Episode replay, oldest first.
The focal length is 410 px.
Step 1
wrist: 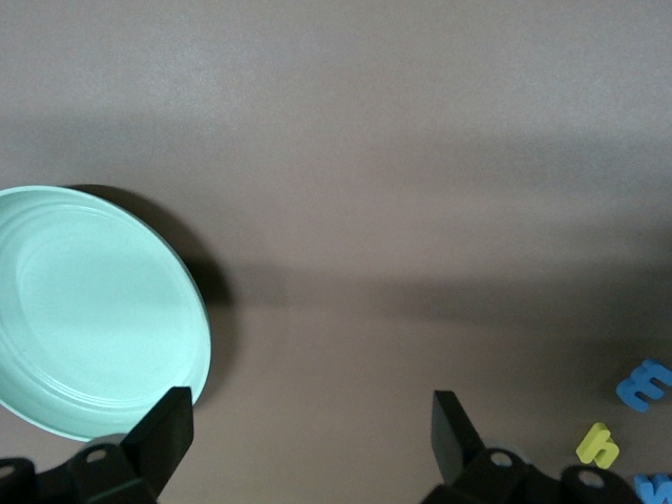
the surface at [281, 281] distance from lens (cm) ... 28.8
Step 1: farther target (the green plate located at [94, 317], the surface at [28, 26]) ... green plate located at [94, 317]
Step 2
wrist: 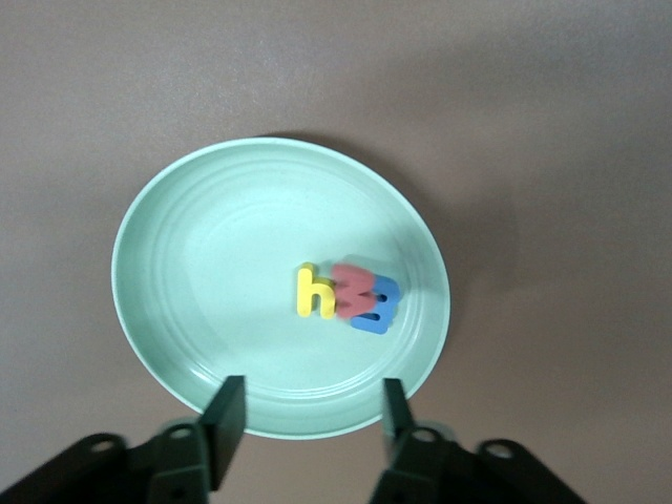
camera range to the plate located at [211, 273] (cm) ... 26.1
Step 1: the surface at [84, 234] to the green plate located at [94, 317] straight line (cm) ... 6.5
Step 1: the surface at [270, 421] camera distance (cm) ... 32.7
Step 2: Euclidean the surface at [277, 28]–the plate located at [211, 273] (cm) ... 14.8
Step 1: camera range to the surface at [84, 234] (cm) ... 28.4
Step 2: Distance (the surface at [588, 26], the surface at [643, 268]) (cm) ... 14.1
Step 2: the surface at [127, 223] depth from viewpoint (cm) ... 22.5
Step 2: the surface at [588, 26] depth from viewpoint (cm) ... 19.6
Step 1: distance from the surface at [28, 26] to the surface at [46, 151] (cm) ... 7.4
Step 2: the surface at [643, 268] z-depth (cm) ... 24.1
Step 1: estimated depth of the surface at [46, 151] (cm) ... 27.3
